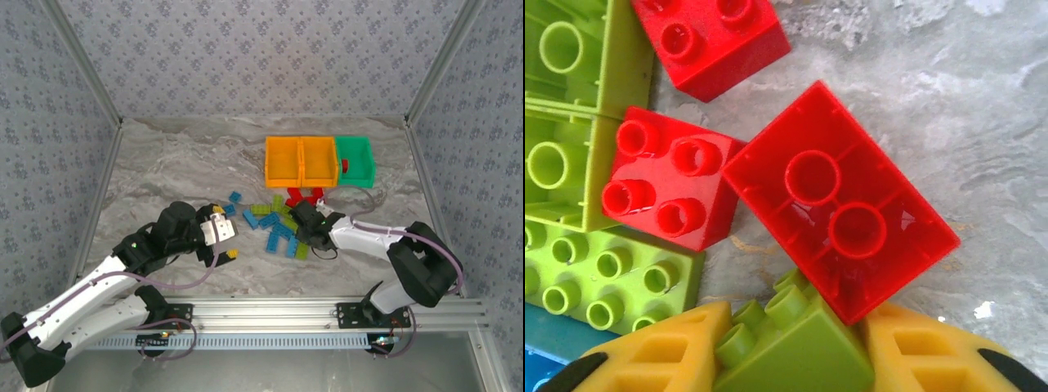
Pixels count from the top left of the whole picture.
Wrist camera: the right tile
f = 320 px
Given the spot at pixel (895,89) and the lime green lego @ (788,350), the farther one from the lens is the spot at pixel (895,89).
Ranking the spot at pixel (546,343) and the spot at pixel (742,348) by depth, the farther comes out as the spot at pixel (546,343).
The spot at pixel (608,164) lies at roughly 8.8 centimetres from the camera.
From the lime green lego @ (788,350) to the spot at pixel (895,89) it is 7.4 centimetres.
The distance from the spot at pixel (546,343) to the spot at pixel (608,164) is 5.6 centimetres.
